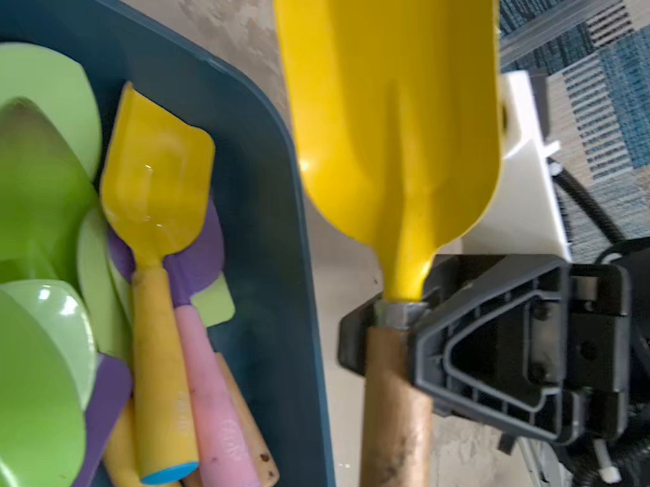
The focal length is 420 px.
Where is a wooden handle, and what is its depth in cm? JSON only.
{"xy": [397, 426], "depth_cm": 12.5}
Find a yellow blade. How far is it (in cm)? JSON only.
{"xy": [388, 23], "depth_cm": 13.4}
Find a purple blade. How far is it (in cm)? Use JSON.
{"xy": [111, 390], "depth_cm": 20.6}
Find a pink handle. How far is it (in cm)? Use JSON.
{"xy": [229, 474], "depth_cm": 20.5}
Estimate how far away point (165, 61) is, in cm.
22.3
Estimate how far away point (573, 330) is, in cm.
16.8
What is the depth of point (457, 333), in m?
0.129
